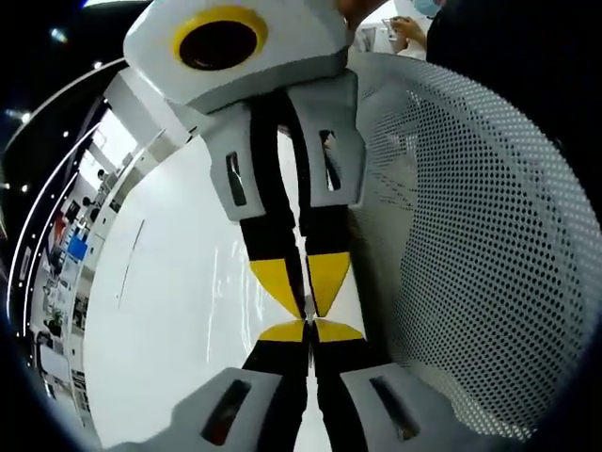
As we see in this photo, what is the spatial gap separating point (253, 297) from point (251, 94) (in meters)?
0.200

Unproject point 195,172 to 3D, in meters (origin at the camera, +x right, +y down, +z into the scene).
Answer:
(-0.311, -0.152, 0.481)

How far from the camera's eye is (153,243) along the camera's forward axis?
37.3 cm

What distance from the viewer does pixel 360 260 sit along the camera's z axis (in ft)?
0.665

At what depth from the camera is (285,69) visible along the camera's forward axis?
55 millimetres

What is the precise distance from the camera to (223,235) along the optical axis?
0.288 m

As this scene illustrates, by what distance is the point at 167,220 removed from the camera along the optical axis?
396mm

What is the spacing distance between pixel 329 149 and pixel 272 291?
81mm

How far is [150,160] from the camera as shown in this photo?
2.328 metres

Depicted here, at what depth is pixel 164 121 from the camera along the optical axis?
2919 mm

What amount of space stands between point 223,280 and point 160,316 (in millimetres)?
160

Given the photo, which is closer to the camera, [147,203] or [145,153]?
[147,203]

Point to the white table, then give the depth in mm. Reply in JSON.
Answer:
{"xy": [155, 321], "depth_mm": 242}

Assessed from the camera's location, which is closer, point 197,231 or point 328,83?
point 328,83

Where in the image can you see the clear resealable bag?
[229,274]

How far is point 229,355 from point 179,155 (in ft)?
2.684

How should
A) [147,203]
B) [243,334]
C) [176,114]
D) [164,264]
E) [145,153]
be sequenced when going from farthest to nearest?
[176,114] > [145,153] > [147,203] > [164,264] > [243,334]

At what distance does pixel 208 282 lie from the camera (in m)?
0.249

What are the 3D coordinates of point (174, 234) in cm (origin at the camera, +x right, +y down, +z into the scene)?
(-27.5, 1.6, 35.0)
